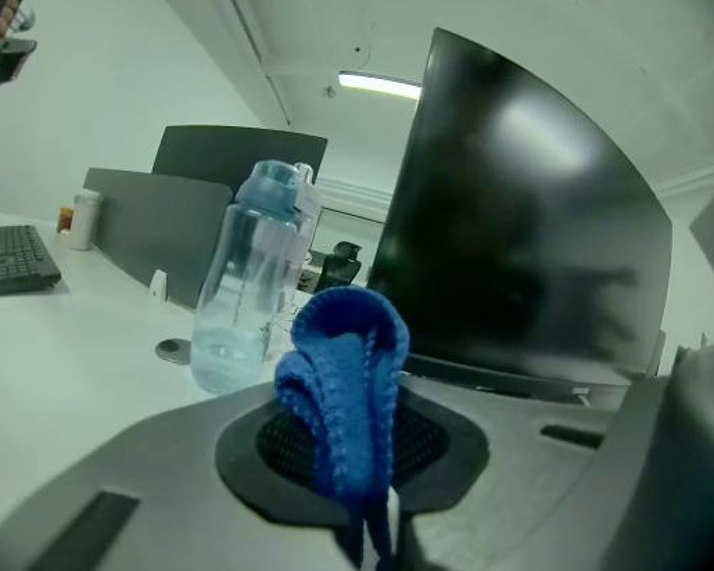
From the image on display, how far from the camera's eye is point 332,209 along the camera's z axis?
3.402 m

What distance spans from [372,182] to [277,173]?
333.4 cm

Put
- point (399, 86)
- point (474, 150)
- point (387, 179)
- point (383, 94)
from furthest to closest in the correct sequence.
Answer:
point (387, 179) > point (383, 94) > point (399, 86) > point (474, 150)

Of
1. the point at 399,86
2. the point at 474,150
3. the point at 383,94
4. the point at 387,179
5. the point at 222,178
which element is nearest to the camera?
the point at 474,150

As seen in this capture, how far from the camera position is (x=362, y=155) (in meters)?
3.144

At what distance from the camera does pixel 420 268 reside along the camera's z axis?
7.10 inches

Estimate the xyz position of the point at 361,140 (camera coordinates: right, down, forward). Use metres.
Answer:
(0.091, -2.421, 3.039)

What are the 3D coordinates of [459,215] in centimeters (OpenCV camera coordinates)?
(9.3, -6.2, 17.3)

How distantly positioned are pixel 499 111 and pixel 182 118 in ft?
7.585

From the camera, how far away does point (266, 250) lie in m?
0.198

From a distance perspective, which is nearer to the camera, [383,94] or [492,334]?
[492,334]

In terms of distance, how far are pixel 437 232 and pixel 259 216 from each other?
0.166 metres

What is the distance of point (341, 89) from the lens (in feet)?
7.271

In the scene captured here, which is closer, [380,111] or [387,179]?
[380,111]

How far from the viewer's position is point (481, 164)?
0.540 ft

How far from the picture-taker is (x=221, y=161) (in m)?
0.461

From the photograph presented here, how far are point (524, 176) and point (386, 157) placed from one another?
359.6 cm

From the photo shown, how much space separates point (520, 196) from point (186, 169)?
0.798m

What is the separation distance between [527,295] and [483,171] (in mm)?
129

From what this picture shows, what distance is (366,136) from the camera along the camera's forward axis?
2.992 m

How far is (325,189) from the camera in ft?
10.114

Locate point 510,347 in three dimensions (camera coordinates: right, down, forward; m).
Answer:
(0.158, 0.065, 0.187)
